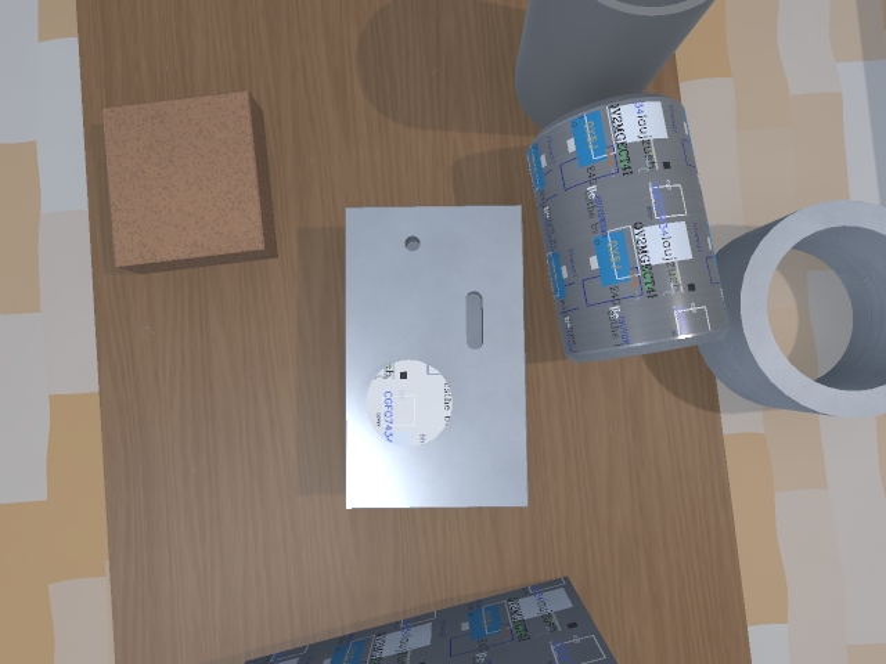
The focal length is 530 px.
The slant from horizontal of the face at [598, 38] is 89°.
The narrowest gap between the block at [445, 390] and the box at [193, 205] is 2 in.
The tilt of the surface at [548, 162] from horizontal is 63°.
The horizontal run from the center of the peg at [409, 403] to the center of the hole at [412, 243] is 3 in.
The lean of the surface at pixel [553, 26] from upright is 1°.
